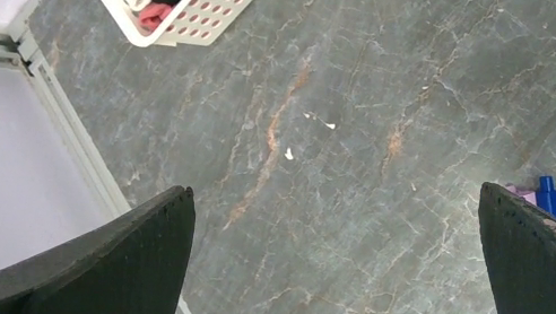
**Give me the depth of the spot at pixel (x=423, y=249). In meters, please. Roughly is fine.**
0.38

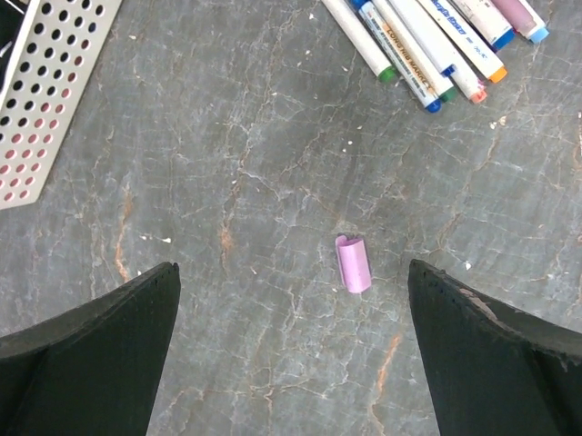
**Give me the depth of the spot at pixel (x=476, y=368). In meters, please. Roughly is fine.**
0.09

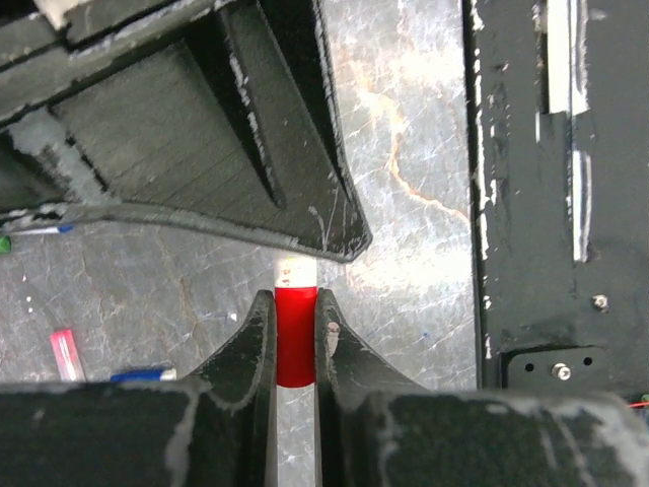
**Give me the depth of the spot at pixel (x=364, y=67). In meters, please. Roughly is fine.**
0.27

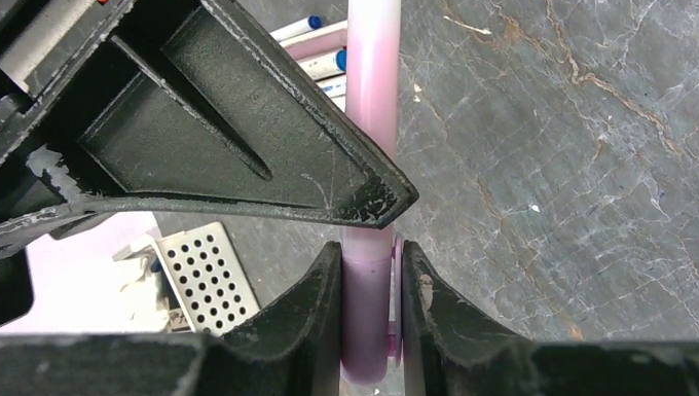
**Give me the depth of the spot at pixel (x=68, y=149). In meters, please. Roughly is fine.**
0.12

